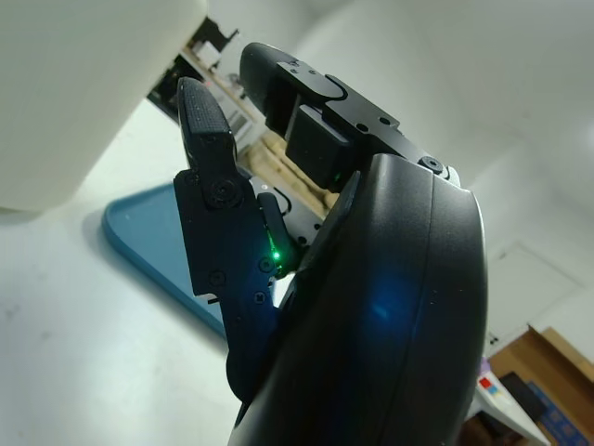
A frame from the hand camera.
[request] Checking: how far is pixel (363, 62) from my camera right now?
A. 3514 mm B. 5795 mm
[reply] A
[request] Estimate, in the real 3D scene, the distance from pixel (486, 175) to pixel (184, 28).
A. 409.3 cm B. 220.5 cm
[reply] A
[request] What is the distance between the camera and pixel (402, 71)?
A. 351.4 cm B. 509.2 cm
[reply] A
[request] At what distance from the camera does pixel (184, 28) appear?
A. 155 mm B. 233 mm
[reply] A
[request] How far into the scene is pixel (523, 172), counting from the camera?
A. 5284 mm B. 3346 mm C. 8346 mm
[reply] B
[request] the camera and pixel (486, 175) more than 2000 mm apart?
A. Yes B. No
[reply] A
